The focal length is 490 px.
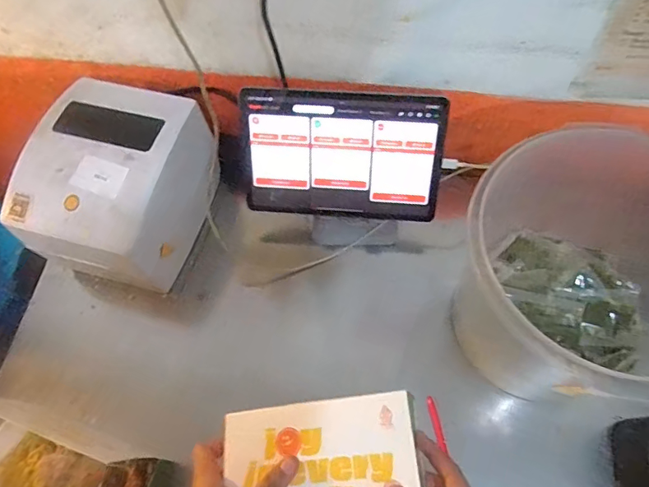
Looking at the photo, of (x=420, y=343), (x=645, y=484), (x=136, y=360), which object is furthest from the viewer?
(x=420, y=343)

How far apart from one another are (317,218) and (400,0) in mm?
299

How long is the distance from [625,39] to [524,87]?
0.112 metres

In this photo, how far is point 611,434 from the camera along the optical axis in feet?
1.851

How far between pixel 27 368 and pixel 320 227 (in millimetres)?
421

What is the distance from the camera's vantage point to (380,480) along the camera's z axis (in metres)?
0.408

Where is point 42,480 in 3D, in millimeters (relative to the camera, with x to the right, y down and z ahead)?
(-306, 257, 537)

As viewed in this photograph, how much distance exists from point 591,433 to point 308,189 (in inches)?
18.11

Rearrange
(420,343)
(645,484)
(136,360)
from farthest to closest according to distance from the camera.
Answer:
(420,343) → (136,360) → (645,484)

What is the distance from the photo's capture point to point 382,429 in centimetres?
42.2

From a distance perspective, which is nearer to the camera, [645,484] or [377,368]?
[645,484]

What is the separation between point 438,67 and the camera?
57.5 centimetres

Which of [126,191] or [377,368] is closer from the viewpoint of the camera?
[126,191]

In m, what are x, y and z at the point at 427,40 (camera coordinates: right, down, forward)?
(0.115, -0.227, 0.542)

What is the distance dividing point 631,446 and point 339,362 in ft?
2.997

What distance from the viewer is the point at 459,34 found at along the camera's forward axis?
53.0 cm

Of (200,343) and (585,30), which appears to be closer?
(585,30)

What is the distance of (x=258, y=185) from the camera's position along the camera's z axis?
648 mm

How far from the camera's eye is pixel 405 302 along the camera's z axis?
4.455ft

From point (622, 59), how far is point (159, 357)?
647 millimetres

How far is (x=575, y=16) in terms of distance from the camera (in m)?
0.493

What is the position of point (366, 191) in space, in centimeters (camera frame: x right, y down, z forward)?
(5.5, -6.9, 63.6)

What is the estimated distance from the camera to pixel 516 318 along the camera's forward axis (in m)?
0.408
